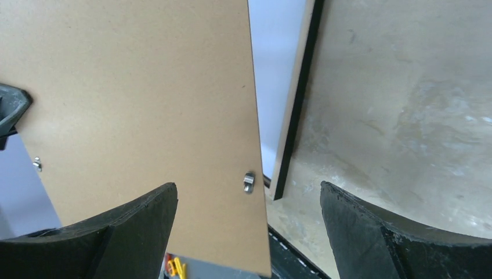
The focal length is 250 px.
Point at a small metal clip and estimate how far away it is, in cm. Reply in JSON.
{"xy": [250, 174], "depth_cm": 20.5}
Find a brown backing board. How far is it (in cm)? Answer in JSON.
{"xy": [132, 69], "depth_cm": 20.6}
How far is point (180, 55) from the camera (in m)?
0.186
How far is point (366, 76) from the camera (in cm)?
30.1
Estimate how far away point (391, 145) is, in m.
0.285
